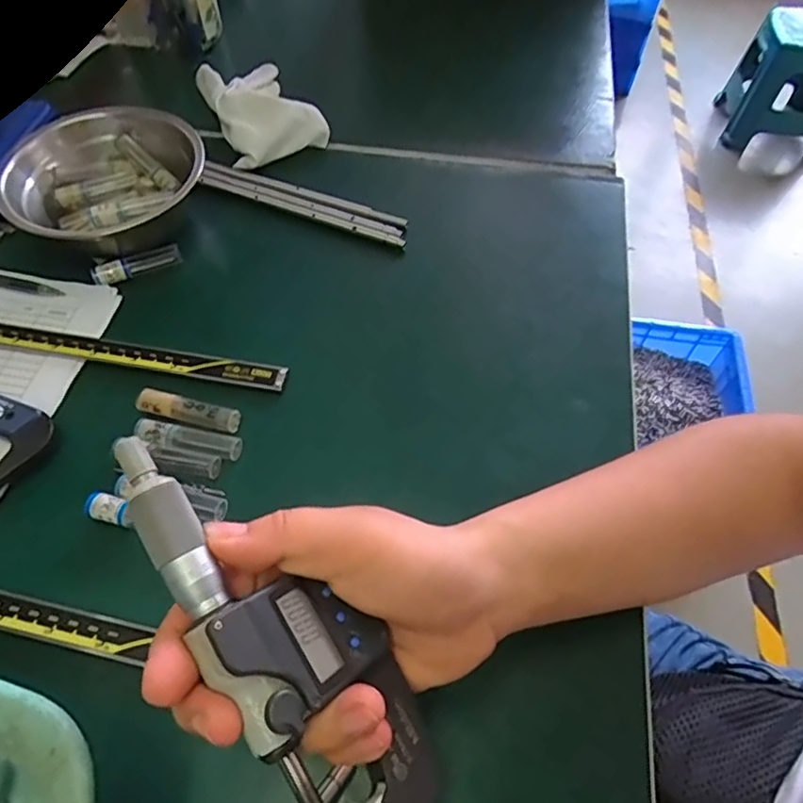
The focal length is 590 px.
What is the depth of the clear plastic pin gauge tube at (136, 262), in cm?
39.7
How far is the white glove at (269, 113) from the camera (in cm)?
47.5
